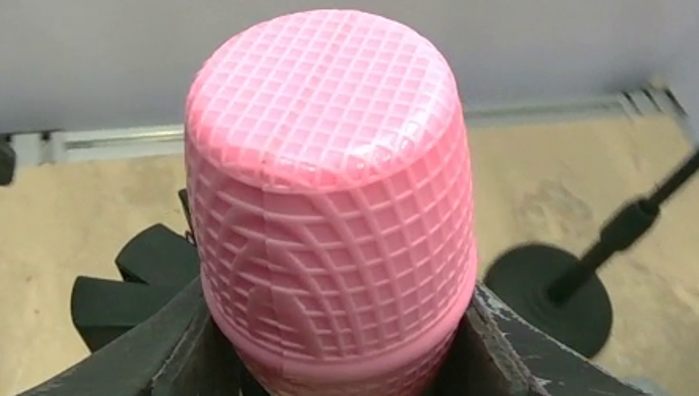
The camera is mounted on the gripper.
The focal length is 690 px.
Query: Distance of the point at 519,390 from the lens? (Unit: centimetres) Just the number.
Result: 8.4
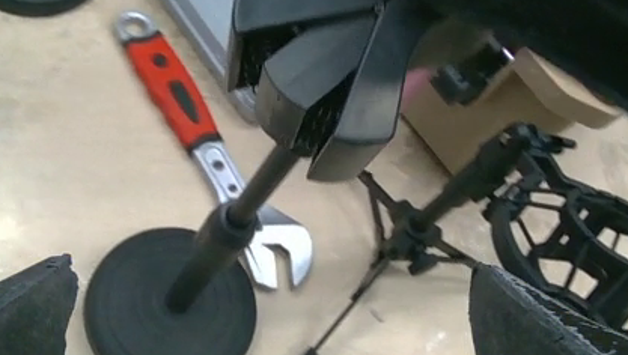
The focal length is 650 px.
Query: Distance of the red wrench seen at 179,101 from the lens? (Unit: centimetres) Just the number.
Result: 48.9
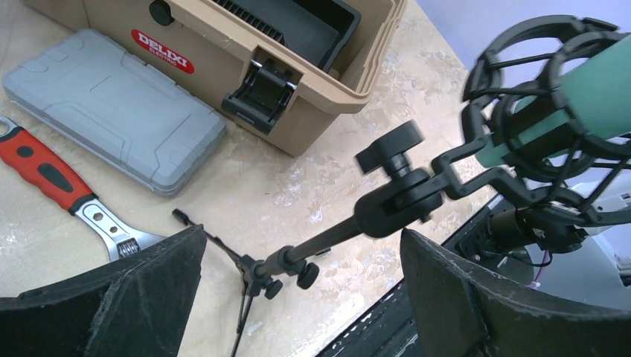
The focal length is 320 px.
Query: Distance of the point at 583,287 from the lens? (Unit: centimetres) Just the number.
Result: 60.3
